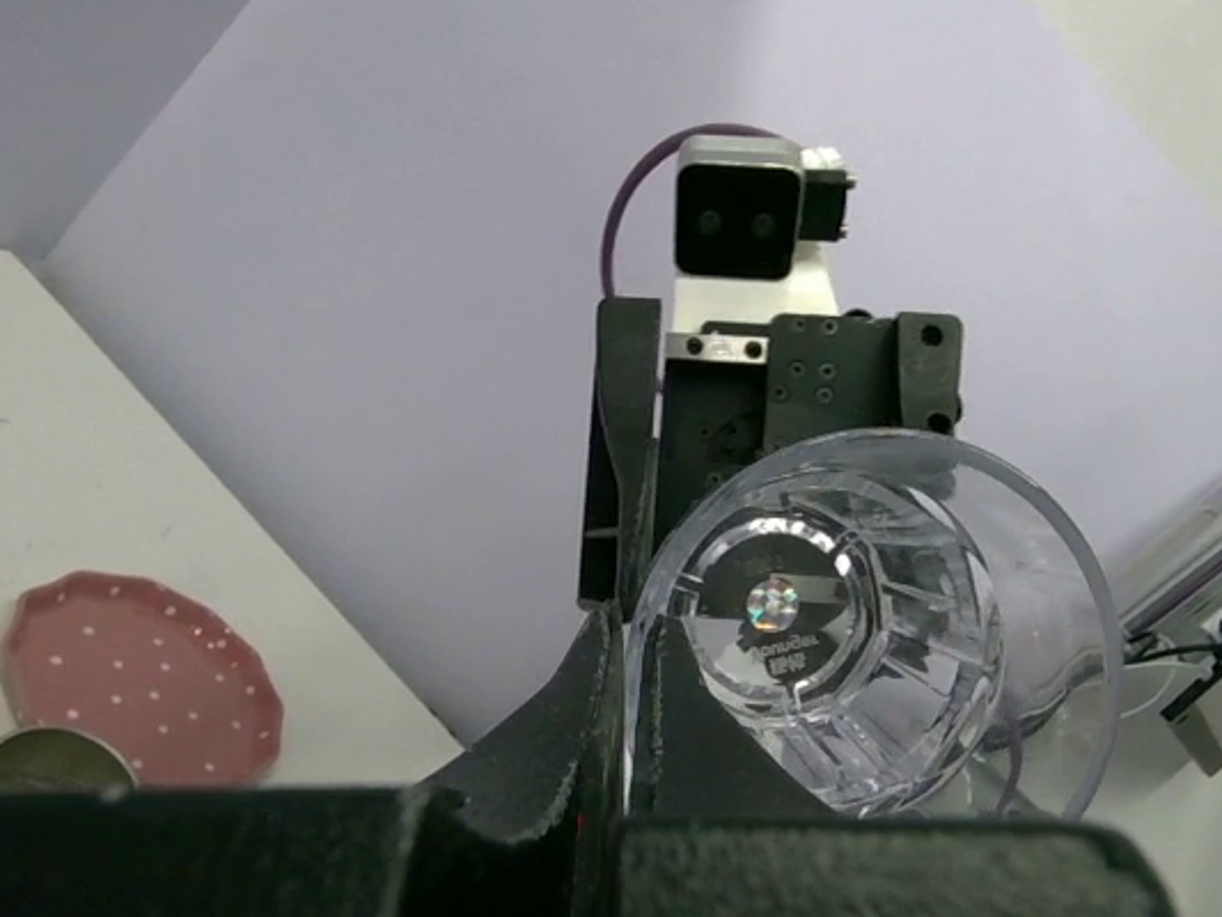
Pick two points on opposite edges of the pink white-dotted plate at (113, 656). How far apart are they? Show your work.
Real size ~ 19.1 cm
Edge pixels: (15, 619), (278, 743)
Apparent size = sqrt((278 - 15)**2 + (743 - 619)**2) = 291 px
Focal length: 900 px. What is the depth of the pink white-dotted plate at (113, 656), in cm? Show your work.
Depth = focal length * real size / apparent size = 900 * 19.1 / 291 = 59.1 cm
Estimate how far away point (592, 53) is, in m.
0.84
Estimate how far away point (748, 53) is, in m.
0.83
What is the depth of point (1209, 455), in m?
0.86
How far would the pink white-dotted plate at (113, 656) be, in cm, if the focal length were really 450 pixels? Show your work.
Depth = focal length * real size / apparent size = 450 * 19.1 / 291 = 29.5 cm
